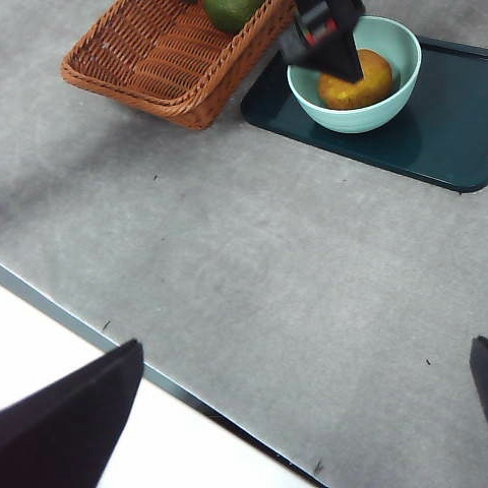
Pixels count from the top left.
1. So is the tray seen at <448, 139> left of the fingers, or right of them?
Right.
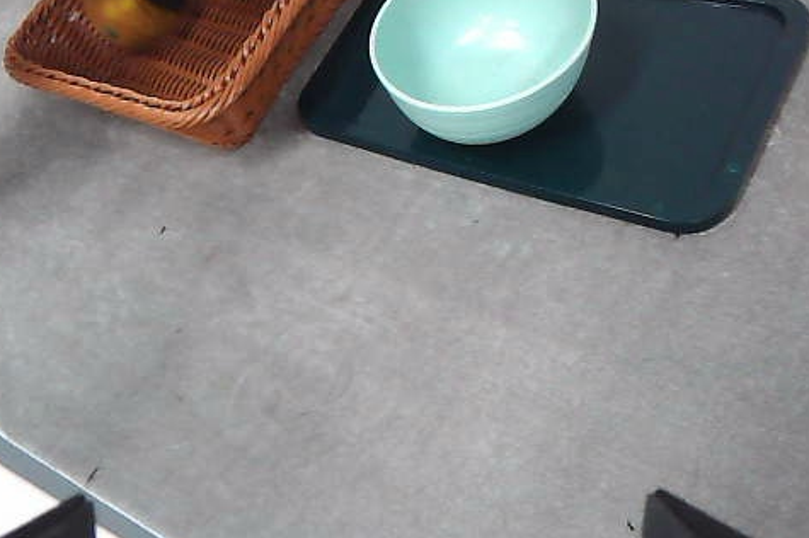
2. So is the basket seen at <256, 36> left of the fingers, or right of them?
Left.
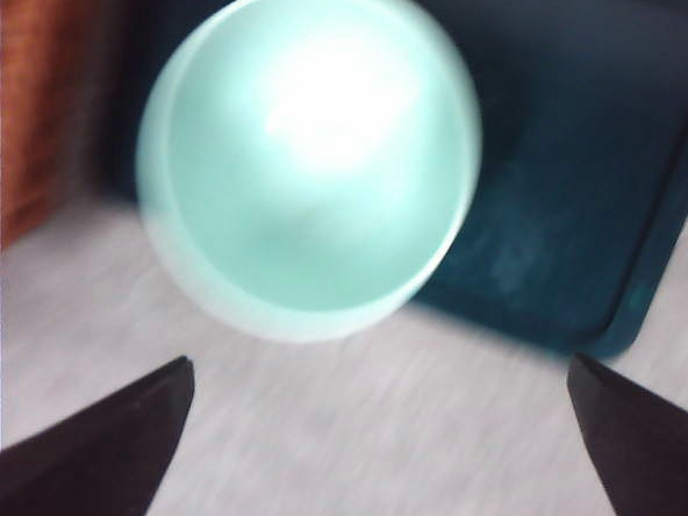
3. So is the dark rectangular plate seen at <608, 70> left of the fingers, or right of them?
Right.
